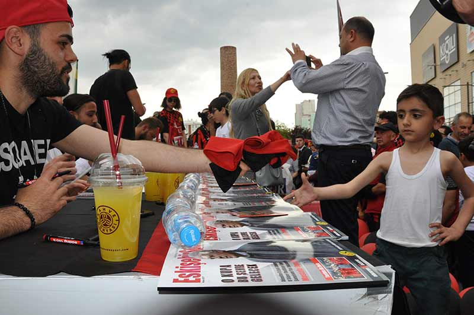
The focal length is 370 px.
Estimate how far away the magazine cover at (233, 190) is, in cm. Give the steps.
Opposite edges: (199, 190), (264, 189)
Actual size ≈ 34.6 cm
Size in the image = sqrt((264 - 199)^2 + (190 - 189)^2) = 65 px
Depth = focal length * actual size / size in the image = 370 * 34.6 / 65 = 197.0 cm
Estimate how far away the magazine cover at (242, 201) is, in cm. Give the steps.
Opposite edges: (197, 203), (285, 202)
Actual size ≈ 36.7 cm
Size in the image = sqrt((285 - 197)^2 + (203 - 202)^2) = 88 px
Depth = focal length * actual size / size in the image = 370 * 36.7 / 88 = 154.3 cm
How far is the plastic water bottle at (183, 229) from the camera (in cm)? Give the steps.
Opposite edges: (163, 227), (204, 227)
Actual size ≈ 10.1 cm
Size in the image = 204 - 163 = 41 px
Depth = focal length * actual size / size in the image = 370 * 10.1 / 41 = 91.1 cm
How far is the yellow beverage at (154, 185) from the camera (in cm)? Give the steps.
Opposite edges: (153, 172), (153, 201)
Actual size ≈ 13.7 cm
Size in the image = 201 - 172 = 29 px
Depth = focal length * actual size / size in the image = 370 * 13.7 / 29 = 174.8 cm
